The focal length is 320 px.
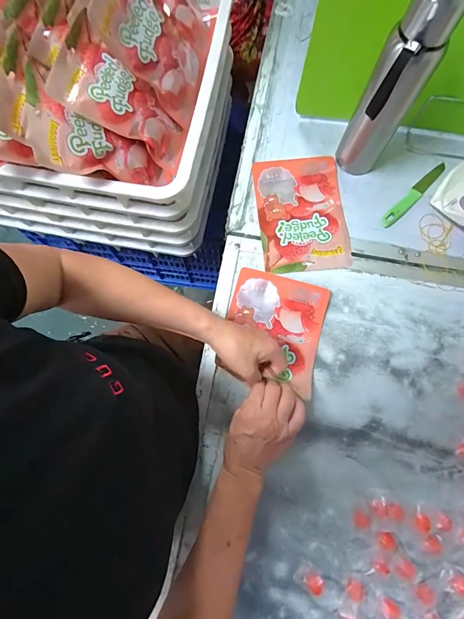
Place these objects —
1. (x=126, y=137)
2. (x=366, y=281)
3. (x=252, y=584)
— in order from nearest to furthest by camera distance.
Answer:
(x=252, y=584), (x=126, y=137), (x=366, y=281)

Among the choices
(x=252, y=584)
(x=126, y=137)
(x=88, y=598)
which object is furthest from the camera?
(x=126, y=137)

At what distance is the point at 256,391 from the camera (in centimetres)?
42.5

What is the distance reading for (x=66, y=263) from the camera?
368mm

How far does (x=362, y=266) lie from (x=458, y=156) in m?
0.307

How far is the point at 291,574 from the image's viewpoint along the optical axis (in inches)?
17.25

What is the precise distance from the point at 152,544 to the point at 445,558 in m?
0.409

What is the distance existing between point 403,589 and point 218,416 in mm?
343

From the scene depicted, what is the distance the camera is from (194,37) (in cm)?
59.6

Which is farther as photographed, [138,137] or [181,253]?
[181,253]

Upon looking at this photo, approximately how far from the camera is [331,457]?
0.475 m

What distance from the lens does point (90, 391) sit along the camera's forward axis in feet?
0.848

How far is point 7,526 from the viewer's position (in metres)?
0.268

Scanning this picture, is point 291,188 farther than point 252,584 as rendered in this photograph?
Yes

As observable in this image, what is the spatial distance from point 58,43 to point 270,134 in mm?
368

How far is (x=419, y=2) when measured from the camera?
1.190 ft

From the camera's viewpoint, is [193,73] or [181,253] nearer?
[193,73]

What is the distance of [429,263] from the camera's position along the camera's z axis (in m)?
0.558

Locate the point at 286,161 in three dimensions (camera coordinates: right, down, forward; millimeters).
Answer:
(104, -282, 603)

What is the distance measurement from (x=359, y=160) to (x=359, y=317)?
0.291m

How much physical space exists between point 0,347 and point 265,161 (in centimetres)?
54.2

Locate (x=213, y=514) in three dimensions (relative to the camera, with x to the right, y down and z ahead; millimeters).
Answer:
(-23, 249, 385)

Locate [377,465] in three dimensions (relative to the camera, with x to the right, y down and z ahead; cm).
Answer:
(21.7, 23.3, 47.3)
